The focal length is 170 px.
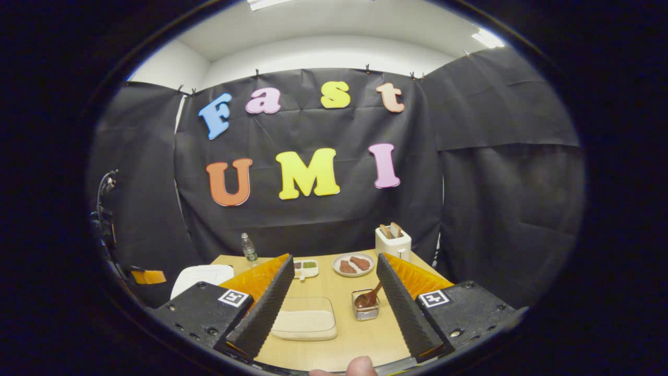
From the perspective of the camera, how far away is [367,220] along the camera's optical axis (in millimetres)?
1018

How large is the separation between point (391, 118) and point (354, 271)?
43.98 inches

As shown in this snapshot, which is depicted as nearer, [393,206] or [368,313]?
[368,313]

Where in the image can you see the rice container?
(305,324)

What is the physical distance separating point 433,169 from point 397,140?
0.359 metres

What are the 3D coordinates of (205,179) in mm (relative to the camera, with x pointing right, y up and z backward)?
(-819, 82, -817)

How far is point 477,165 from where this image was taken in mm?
738

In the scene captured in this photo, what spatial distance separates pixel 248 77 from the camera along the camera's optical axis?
833mm

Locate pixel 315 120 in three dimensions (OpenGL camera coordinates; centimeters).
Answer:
(-12.6, 51.1, -97.8)

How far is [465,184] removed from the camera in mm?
840

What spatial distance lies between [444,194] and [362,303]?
1013 mm

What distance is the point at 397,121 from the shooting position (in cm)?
104.0

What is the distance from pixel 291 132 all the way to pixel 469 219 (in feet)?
4.262

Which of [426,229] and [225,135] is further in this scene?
[426,229]

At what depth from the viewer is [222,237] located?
0.847 m

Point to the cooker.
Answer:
(201, 276)

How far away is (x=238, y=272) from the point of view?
673 mm

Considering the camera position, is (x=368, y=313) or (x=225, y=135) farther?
(x=225, y=135)

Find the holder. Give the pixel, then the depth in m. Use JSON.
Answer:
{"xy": [366, 312], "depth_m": 0.374}

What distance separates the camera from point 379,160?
102.3cm
